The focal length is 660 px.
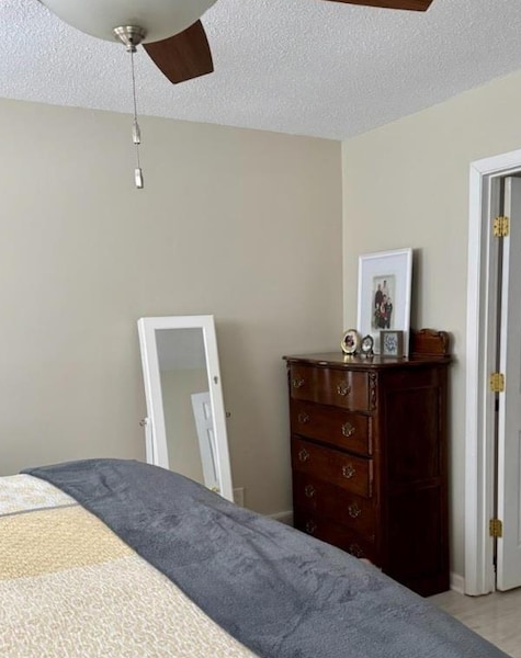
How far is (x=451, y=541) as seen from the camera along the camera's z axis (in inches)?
127

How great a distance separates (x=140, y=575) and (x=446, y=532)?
2220 mm

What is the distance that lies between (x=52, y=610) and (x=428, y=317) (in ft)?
8.38

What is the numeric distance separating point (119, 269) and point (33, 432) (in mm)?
904

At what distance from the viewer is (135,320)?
342 cm

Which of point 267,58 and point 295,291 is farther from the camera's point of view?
point 295,291

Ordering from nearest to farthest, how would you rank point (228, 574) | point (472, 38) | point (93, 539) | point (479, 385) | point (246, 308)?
1. point (228, 574)
2. point (93, 539)
3. point (472, 38)
4. point (479, 385)
5. point (246, 308)

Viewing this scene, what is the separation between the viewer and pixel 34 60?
2.67 metres

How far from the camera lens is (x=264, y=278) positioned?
3767mm

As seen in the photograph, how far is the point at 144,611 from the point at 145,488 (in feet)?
2.74

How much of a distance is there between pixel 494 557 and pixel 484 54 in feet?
7.46

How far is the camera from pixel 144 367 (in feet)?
11.0

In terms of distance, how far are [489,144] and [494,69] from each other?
321mm

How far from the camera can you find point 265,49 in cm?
256

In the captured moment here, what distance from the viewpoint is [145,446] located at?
3435mm

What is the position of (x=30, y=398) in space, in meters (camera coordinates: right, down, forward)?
(-1.10, 0.34, 3.19)

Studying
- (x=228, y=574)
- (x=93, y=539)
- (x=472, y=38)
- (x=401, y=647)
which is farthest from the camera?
(x=472, y=38)

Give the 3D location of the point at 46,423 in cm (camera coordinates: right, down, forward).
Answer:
(-104, 46, 322)

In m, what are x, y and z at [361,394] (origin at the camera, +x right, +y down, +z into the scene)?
(0.48, 0.31, 3.06)

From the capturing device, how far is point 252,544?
154 cm

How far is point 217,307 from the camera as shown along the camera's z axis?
3.64 meters

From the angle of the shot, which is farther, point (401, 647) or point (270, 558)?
point (270, 558)

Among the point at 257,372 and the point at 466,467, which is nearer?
the point at 466,467
